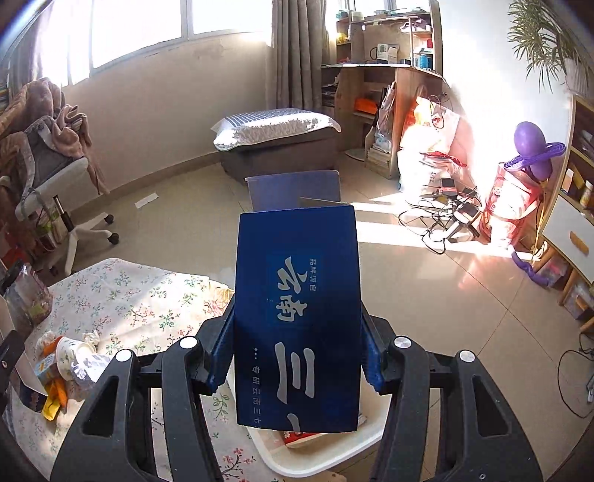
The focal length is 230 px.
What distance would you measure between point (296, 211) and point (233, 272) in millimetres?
709

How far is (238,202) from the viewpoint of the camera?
1.13 m

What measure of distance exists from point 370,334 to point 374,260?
0.73 m

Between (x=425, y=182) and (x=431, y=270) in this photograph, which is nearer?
(x=431, y=270)

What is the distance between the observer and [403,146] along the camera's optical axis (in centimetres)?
109.8

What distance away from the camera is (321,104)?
152.5 centimetres

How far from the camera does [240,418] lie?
77 millimetres

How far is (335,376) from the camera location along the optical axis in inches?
3.14

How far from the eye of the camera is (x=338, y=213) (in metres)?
0.10

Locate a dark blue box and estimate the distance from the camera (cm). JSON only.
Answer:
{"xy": [297, 319], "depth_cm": 8.9}

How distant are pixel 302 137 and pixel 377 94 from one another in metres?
0.82

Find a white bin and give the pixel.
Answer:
(327, 453)

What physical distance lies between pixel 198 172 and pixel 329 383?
174.2 centimetres

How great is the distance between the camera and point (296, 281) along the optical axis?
9.3cm

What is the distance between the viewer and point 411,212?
3.245 ft

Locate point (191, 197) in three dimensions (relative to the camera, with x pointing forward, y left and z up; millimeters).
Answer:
(1238, 621, 257)

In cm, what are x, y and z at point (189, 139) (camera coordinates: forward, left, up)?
(148.6, 81.7, 77.2)

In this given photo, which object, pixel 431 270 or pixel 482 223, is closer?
pixel 431 270

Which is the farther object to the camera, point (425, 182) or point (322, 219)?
point (425, 182)
